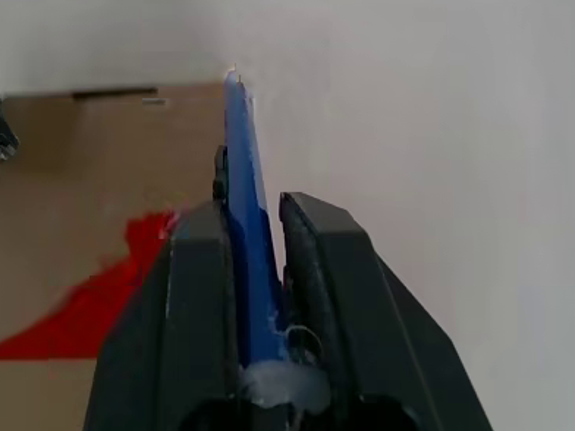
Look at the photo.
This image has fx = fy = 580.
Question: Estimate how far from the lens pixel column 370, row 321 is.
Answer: It's 2.6 in away.

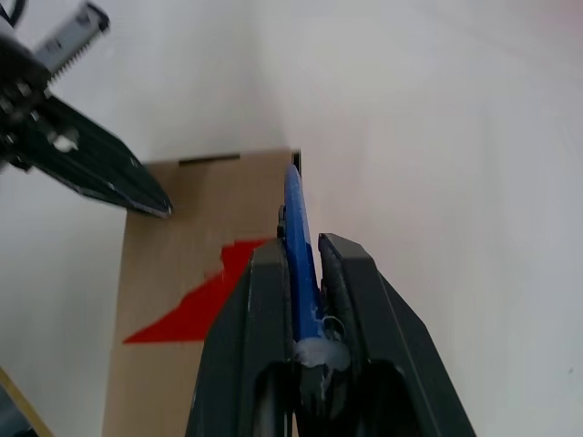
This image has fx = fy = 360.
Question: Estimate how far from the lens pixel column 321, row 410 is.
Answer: It's 2.4 in away.

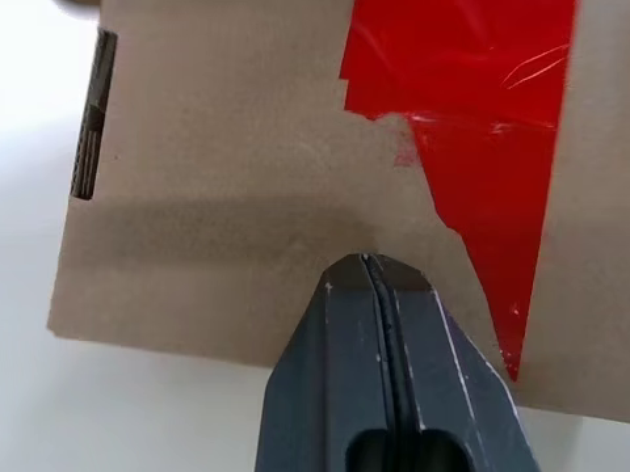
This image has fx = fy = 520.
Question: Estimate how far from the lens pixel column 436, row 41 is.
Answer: It's 3.8 in away.

